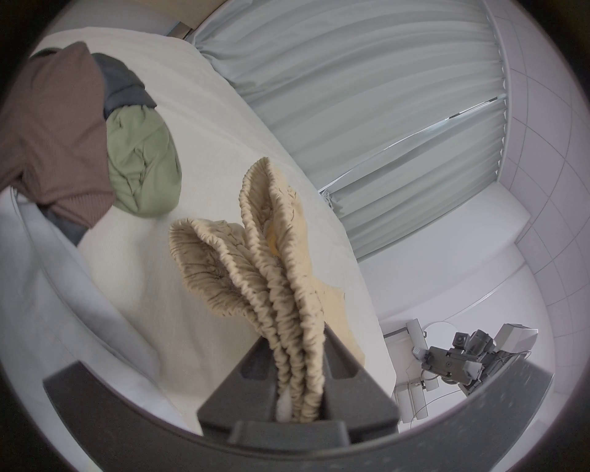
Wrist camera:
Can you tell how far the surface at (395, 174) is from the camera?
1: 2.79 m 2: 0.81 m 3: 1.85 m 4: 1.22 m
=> 4
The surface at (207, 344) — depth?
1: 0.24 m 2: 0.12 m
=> 2
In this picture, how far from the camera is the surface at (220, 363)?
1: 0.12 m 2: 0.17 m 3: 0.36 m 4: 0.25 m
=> 1
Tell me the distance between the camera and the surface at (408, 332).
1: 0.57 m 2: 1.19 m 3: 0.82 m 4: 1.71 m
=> 4
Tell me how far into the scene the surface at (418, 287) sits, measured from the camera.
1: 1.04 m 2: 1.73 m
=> 2
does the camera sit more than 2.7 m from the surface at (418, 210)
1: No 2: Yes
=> 1
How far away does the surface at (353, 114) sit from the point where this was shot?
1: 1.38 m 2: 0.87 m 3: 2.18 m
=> 2
